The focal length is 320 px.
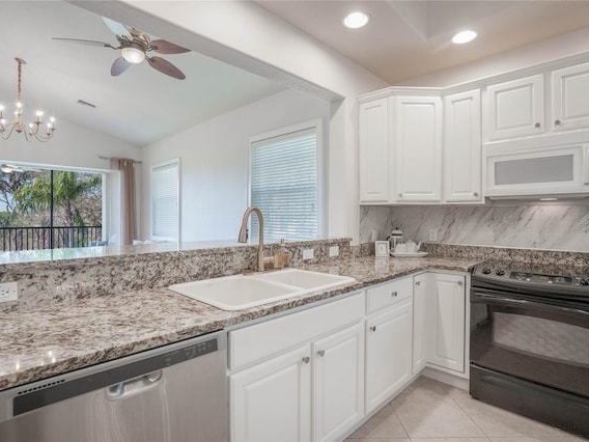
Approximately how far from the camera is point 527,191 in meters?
2.29

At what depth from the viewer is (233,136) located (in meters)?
4.46

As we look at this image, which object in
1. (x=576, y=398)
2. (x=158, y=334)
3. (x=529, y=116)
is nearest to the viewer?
(x=158, y=334)

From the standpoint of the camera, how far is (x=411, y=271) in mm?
2236

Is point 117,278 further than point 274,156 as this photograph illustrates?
No

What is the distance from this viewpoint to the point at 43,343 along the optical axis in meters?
0.93

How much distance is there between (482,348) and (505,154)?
138cm

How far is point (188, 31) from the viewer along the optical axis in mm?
1668

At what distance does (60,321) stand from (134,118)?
17.1 ft

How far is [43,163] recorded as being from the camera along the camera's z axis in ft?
18.8

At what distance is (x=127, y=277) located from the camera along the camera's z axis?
1507mm

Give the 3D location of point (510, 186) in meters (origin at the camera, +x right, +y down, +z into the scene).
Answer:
(1.56, -0.25, 2.37)

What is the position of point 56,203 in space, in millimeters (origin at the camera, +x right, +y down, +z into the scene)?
(-4842, -346, 6381)

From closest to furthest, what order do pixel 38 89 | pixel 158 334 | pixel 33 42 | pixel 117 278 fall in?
1. pixel 158 334
2. pixel 117 278
3. pixel 33 42
4. pixel 38 89

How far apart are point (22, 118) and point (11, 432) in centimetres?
674

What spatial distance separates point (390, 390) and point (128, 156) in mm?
6869

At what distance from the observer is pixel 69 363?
837 millimetres

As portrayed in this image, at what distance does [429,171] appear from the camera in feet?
8.88

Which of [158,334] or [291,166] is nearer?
[158,334]

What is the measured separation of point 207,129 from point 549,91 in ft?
13.6

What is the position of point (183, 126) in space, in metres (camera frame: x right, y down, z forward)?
(-1.88, -1.59, 5.34)

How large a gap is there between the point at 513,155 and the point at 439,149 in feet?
1.70

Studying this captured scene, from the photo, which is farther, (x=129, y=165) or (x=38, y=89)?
(x=129, y=165)
